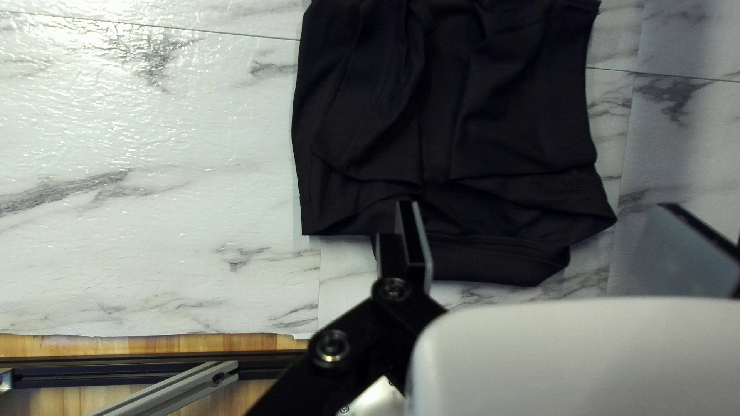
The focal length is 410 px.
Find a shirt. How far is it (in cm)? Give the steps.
Position in the image: (478, 258)
Opposite edges: (293, 142), (592, 142)
Size in the image = 592 − 293 = 299 px
Actual size ≈ 27.9 cm
Depth = focal length × actual size ÷ size in the image = 410 × 27.9 ÷ 299 = 38.3 cm
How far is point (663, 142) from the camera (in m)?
0.422
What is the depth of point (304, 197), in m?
0.362
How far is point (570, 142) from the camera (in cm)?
38.1
